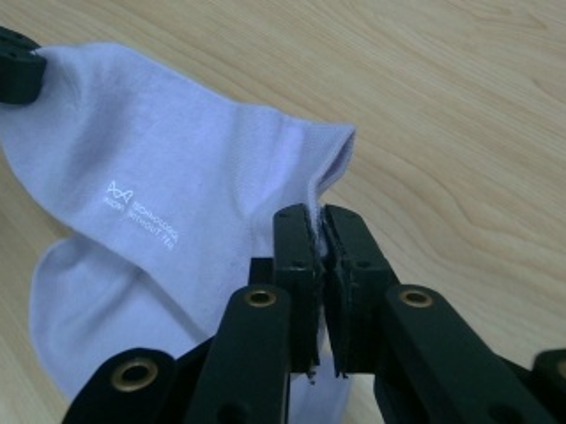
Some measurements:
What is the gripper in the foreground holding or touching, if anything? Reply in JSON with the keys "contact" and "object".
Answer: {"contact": true, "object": "light purple cloth"}
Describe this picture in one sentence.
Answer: A black gripper pinches the edge of a light purple cloth with white printing on it, above a pale wood-grain surface, while another black object touches the cloth at the upper left.
Distance of the spot at x=22, y=158 from the lens (cm)?
Answer: 16.2 cm
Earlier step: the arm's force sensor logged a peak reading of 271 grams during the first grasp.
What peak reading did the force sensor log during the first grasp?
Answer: 271 grams
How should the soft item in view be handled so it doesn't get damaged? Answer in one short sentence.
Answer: Grip it gently near an edge and move slowly so the fabric doesn't stretch or snag.
